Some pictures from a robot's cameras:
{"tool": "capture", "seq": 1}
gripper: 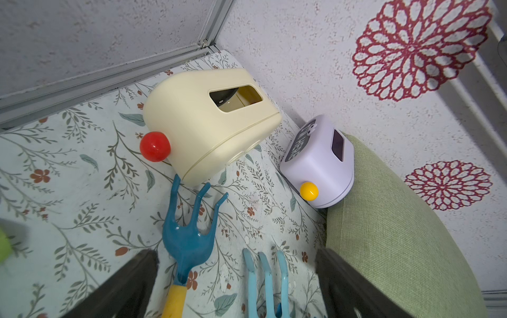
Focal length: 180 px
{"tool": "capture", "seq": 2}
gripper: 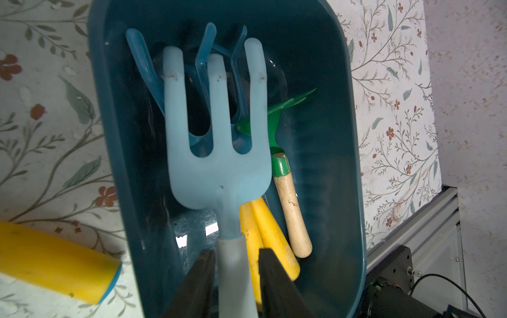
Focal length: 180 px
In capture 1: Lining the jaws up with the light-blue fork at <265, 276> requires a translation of three centimetres right and fifteen centimetres down.
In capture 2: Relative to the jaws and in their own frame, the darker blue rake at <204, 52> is two centimetres left, nine centimetres up and six centimetres forward.
